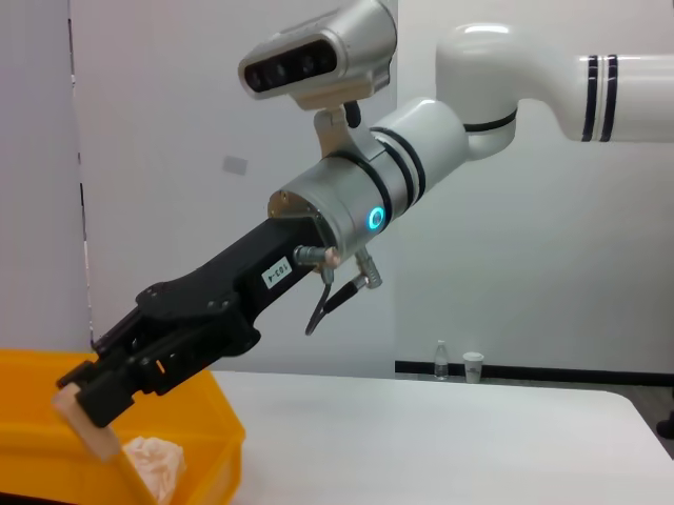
Which of pixel (302, 361) and pixel (412, 39) is at the front, depth-wise?
A) pixel (412, 39) B) pixel (302, 361)
-> B) pixel (302, 361)
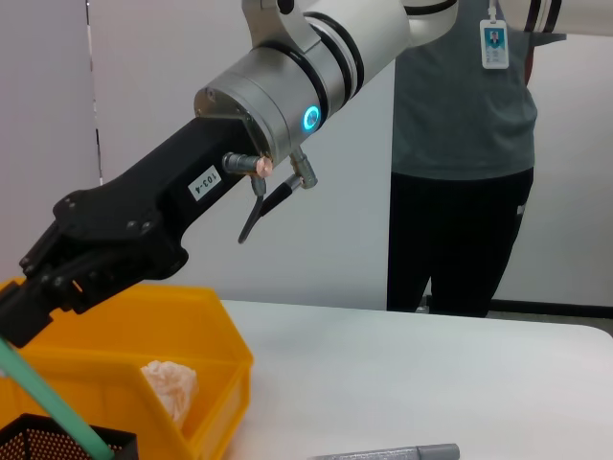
Which of pixel (583, 105) and pixel (416, 425) is at the front, depth-wise?
A) pixel (416, 425) B) pixel (583, 105)
-> A) pixel (416, 425)
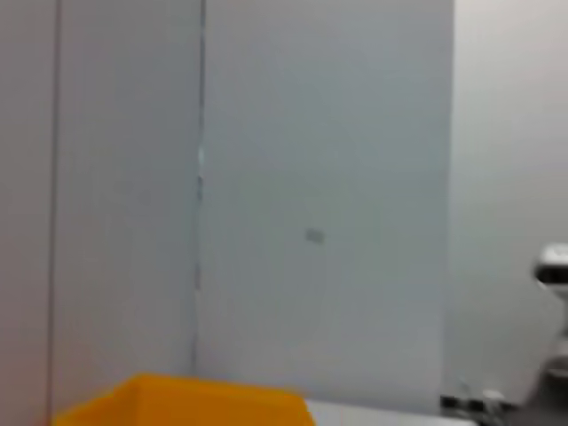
Which of pixel (201, 262) and pixel (520, 298) is at the front, depth-wise?
A) pixel (520, 298) B) pixel (201, 262)
-> B) pixel (201, 262)
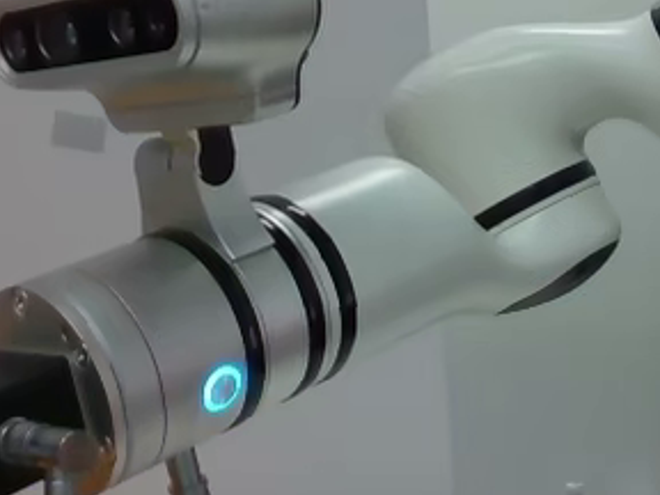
Which of pixel (601, 347) and pixel (161, 484) is at the front, depth-wise?
A) pixel (601, 347) B) pixel (161, 484)
-> B) pixel (161, 484)
